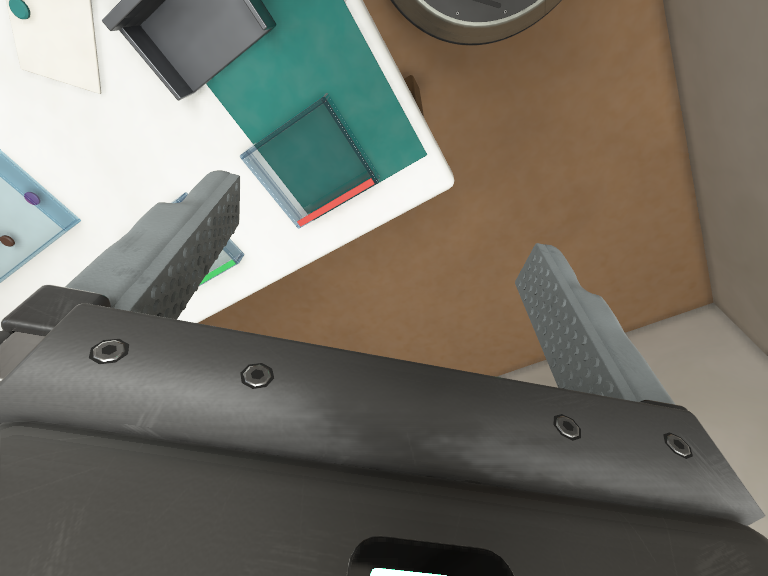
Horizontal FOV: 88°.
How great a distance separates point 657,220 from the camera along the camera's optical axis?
59.59 inches

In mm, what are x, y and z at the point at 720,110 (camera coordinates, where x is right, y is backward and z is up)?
(926, -1091, 488)

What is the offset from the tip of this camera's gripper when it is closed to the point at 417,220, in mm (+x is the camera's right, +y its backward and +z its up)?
(129, -1403, 244)

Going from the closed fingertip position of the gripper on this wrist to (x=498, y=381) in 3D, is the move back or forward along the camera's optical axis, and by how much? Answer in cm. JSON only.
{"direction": "back", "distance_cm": 8.1}

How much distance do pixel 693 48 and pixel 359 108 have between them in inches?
41.44

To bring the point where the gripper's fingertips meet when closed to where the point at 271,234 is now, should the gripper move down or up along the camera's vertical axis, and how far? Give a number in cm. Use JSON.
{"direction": "up", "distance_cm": 8.6}

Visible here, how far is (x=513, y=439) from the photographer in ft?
0.200

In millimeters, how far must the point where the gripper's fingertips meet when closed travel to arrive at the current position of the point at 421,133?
570

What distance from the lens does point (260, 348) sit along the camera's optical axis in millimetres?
63

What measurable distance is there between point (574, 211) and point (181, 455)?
166.8 cm

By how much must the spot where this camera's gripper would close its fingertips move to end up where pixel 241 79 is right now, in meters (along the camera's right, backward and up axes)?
(-0.226, -0.474, 0.307)

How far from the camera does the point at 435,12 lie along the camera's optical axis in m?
0.947

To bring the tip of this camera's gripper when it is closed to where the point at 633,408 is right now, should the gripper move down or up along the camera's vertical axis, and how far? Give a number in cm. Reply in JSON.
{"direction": "down", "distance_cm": 4.3}

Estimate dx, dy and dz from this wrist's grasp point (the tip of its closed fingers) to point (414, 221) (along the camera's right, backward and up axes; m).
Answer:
(0.118, -1.406, 0.240)

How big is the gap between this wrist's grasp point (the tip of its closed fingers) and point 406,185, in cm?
59.4

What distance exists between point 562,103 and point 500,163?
0.258m

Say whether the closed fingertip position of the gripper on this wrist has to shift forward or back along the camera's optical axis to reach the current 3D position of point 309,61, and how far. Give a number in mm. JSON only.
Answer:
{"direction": "forward", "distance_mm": 455}

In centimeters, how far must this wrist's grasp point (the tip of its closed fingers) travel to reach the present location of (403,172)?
58.6

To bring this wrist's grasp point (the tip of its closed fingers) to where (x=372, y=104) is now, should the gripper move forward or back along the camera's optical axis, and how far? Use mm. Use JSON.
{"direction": "forward", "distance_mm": 487}

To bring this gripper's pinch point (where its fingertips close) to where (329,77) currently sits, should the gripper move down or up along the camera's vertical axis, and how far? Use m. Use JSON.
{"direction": "up", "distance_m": 0.307}
